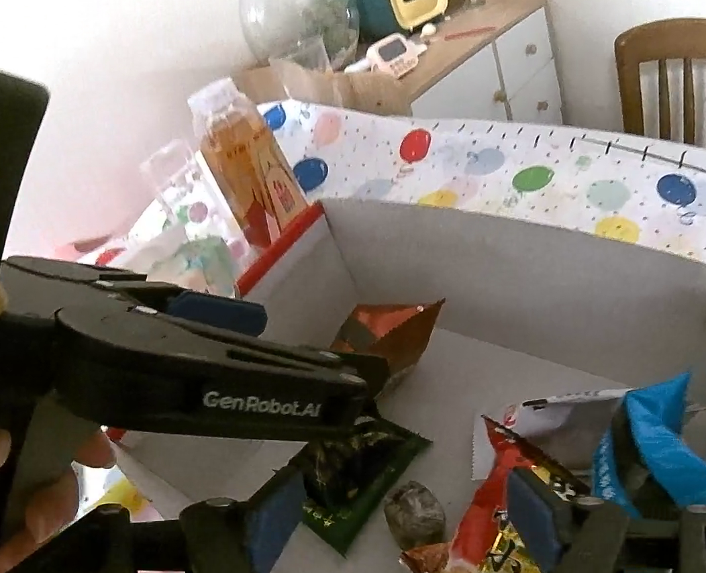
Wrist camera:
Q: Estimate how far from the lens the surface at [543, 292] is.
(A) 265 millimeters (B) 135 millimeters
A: (A)
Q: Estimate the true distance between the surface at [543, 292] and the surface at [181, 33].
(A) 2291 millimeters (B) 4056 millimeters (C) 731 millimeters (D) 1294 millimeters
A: (C)
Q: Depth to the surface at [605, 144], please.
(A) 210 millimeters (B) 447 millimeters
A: (B)
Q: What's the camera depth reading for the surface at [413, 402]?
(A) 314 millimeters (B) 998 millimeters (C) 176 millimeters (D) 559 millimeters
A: (A)
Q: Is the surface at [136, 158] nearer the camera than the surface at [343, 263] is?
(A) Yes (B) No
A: (B)
